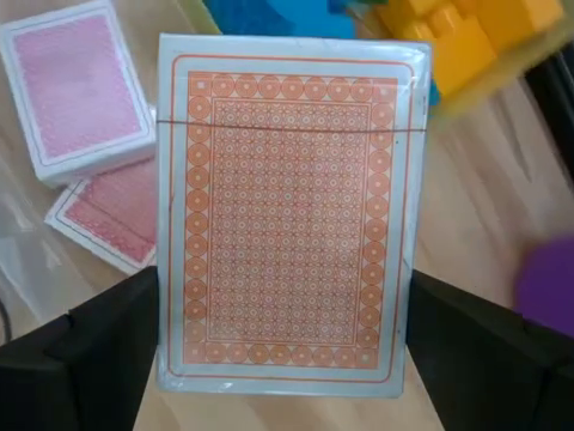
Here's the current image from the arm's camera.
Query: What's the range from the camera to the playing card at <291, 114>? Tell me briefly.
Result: Somewhere near 0.094 m.
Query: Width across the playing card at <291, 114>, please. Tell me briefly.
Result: Roughly 0.064 m.
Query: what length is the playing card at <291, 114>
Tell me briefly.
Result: 0.090 m, roughly.
